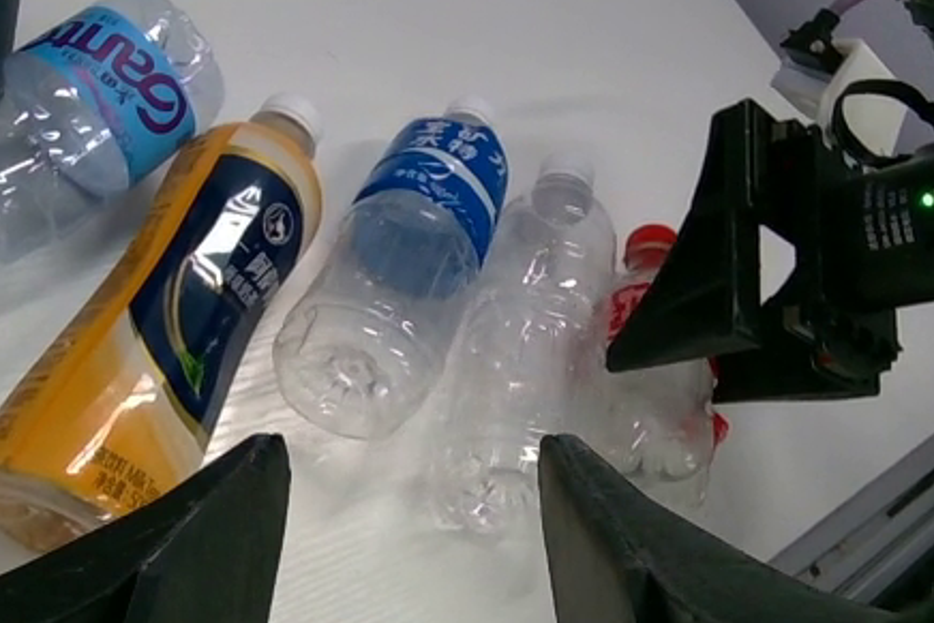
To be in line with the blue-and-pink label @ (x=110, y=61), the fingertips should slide 11.6 cm to the left.
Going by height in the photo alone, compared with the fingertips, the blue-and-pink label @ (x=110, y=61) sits higher.
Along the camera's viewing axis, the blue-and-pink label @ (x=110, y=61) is 30.7 cm out.
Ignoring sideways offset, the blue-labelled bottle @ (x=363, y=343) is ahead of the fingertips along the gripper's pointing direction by 12.0 cm.
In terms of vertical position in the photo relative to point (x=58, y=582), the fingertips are further up.
